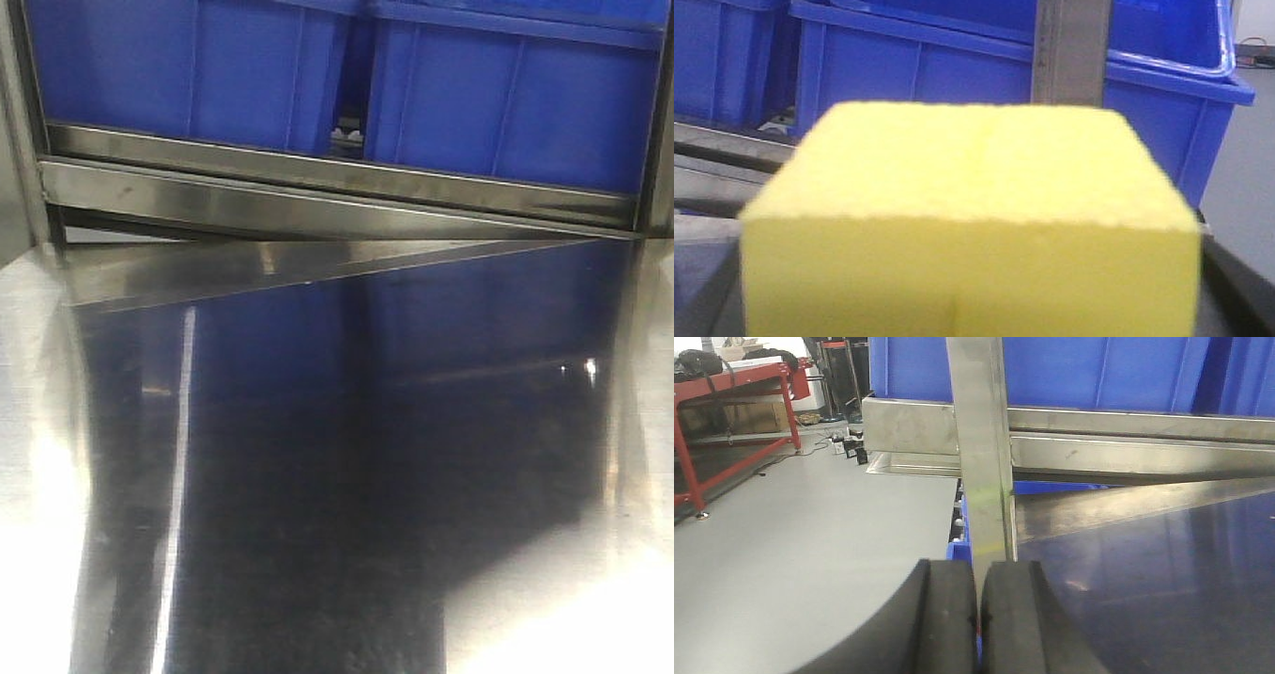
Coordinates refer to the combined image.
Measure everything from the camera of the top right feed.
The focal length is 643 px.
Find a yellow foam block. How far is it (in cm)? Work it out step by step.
Pixel: (968, 263)
Edges: (741, 266), (1199, 266)
Size in pixels = 1199 - 741 = 458 px
Actual size ≈ 5.1 cm
Depth = focal length * actual size / size in pixels = 643 * 5.1 / 458 = 7.2 cm
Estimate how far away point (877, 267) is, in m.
0.072
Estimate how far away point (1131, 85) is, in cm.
63.1
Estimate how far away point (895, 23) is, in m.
0.643
